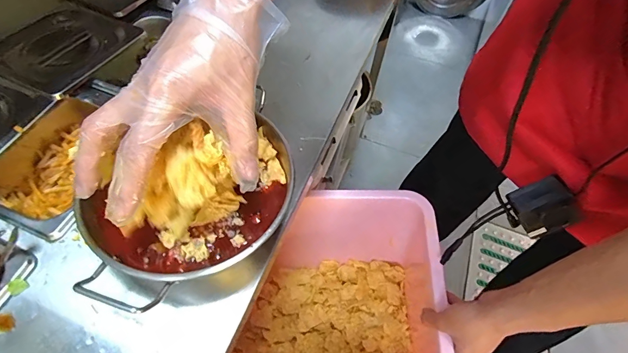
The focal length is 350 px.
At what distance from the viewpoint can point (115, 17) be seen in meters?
0.52

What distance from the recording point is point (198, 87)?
0.800ft

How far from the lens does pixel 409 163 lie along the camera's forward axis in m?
1.28

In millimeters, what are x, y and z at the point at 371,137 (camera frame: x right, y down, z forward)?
(229, -158, 1429)

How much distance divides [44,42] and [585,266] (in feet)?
2.36

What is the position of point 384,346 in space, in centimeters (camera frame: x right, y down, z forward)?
(13.6, 33.1, 70.5)

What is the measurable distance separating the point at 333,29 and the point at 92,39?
0.36m

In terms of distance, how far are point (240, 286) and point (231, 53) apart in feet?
0.72

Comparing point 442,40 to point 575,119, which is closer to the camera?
point 575,119

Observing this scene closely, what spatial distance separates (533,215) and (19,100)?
71.9 centimetres

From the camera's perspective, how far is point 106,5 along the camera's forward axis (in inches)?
21.99

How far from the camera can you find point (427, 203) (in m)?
0.62

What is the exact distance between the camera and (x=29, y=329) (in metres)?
0.31

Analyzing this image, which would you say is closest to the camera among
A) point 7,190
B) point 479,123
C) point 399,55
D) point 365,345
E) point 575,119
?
point 7,190

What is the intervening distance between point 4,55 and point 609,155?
799 mm

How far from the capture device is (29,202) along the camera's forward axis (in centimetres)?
43.0

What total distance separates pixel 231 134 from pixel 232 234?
96 millimetres

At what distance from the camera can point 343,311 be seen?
0.77m

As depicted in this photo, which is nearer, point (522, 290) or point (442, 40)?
point (522, 290)

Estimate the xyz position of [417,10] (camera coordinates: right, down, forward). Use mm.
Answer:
(527, -851, 1817)

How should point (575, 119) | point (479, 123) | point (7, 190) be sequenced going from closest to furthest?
point (7, 190), point (575, 119), point (479, 123)

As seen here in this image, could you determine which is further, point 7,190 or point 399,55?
point 399,55

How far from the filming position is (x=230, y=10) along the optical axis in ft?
0.81
